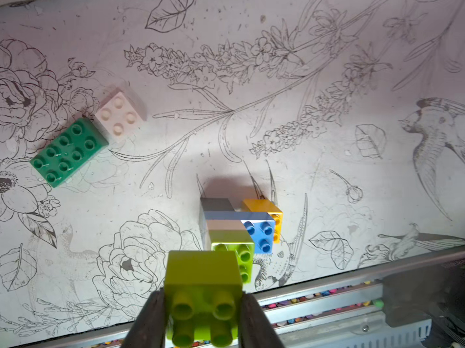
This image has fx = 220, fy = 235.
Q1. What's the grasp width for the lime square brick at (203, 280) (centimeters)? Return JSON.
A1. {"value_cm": 2.9}

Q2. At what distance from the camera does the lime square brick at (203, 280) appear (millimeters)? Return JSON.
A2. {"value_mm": 87}

